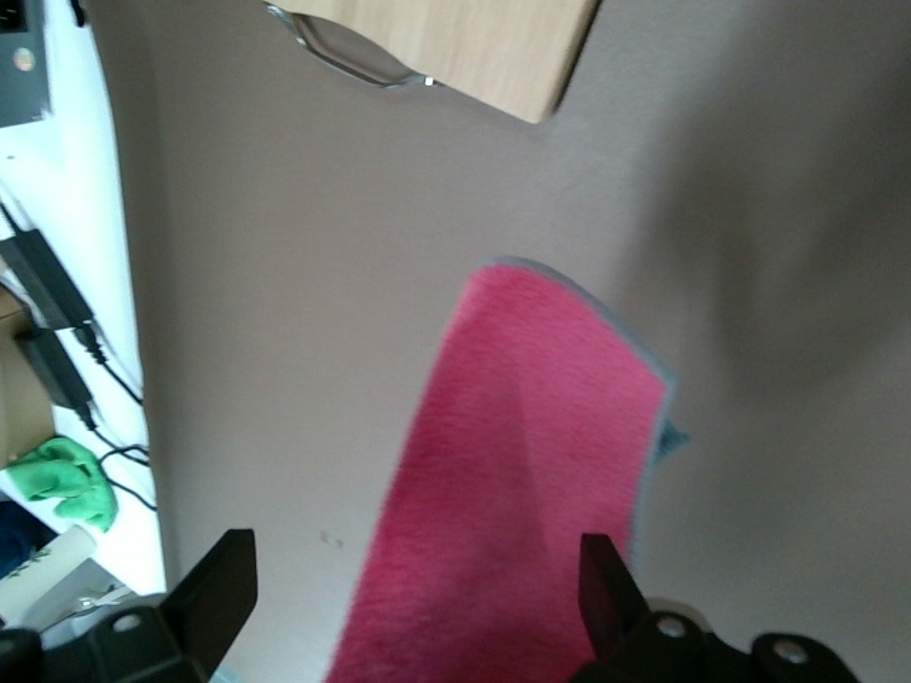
**Question:** Still short of the wooden board at (507, 53) after the jaws advance 7 cm straight ahead?
a) No
b) Yes
**Answer:** b

**Question:** Sideways move to line up with the cloth at (533, 447), please.
a) left 3.5 cm
b) right 3.5 cm
**Answer:** b

**Question:** how far till the fingertips are even with the cloth at (533, 447)
**Answer:** 1.9 cm

**Question:** In the wrist cam view, is the cloth at (533, 447) up or down from where the gripper points, and by how much?
a) up 2.4 cm
b) down 2.4 cm
**Answer:** a

**Question:** Which way is the wooden board at (507, 53) from the fingertips, left or right, and how far?
a) right 3.5 cm
b) left 3.5 cm
**Answer:** a

**Question:** To get the wooden board at (507, 53) straight ahead of the gripper, up or down in its camera view?
a) up
b) down
**Answer:** a

